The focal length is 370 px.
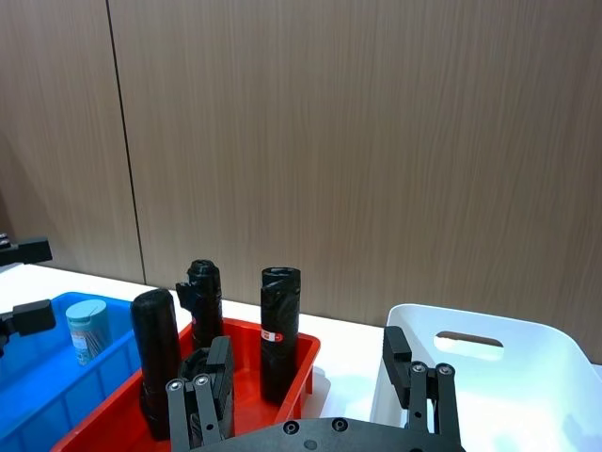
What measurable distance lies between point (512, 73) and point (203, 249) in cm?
54.4

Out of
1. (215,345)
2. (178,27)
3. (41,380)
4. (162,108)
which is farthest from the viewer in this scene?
(162,108)

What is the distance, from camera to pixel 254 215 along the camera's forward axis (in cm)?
62.6

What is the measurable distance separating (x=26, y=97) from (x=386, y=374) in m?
0.779

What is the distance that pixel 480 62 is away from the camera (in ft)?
1.527

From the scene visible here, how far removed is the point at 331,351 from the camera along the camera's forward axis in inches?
21.93

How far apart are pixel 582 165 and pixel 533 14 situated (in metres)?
0.194

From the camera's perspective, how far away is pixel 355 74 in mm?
514

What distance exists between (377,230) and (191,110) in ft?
1.171

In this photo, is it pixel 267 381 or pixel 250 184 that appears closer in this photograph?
pixel 267 381

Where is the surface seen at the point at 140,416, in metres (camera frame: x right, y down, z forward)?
(-0.172, 0.206, 0.398)

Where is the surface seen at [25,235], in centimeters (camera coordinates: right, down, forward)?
(-59.6, 2.0, 79.9)

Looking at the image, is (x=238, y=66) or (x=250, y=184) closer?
(x=238, y=66)

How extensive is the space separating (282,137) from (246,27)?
16.6 cm

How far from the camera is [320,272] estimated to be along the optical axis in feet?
2.043

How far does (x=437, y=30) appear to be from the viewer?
468mm

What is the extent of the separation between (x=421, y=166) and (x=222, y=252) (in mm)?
368

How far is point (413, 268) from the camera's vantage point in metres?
0.574

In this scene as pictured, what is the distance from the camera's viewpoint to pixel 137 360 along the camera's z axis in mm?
485

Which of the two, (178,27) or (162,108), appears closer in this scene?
(178,27)

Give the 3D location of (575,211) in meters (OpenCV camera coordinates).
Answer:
(0.364, -0.020, 0.483)

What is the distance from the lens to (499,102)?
18.59 inches

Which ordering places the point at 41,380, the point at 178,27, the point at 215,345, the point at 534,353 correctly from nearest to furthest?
the point at 215,345 < the point at 534,353 < the point at 41,380 < the point at 178,27
